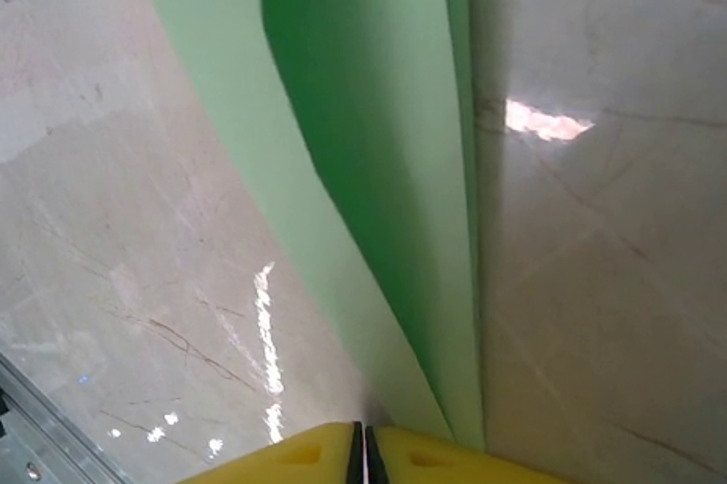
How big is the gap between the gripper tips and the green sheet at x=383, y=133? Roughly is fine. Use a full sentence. Right now, the green sheet at x=383, y=133 is 0.05 m from the gripper tips.
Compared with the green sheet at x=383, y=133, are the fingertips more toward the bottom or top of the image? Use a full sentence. The fingertips are nearer the bottom of the image than the green sheet at x=383, y=133.
